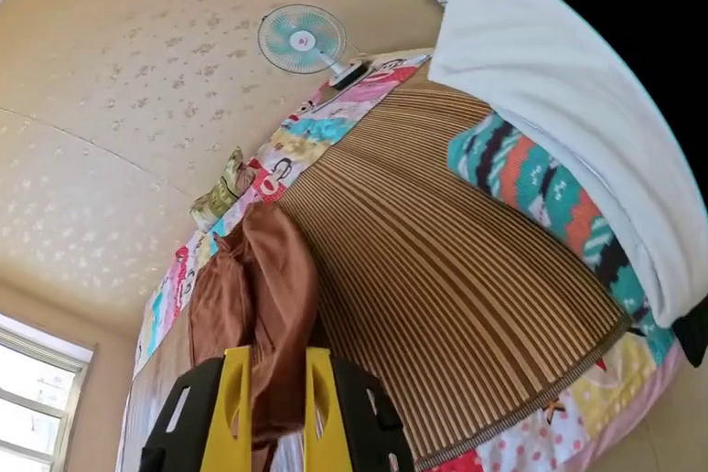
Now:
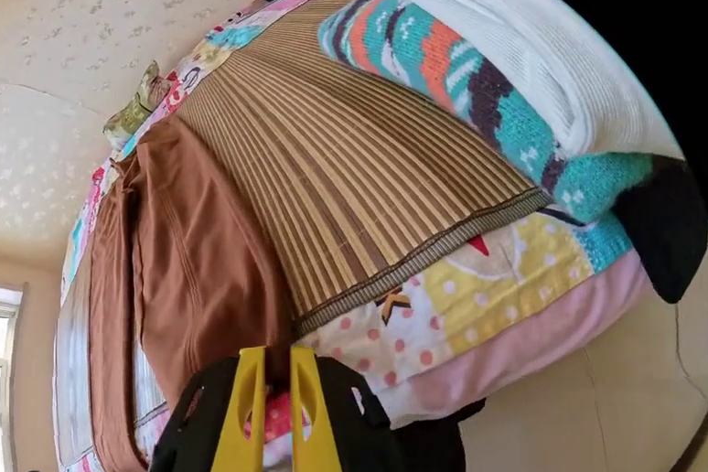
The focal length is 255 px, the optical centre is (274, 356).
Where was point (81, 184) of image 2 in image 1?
[163, 259]
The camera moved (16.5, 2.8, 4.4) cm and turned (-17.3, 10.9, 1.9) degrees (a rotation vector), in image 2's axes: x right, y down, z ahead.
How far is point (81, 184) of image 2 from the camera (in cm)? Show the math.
Same point in image 1: (163, 259)
Lens distortion: too large to triangulate
Depth ~ 117.8 cm
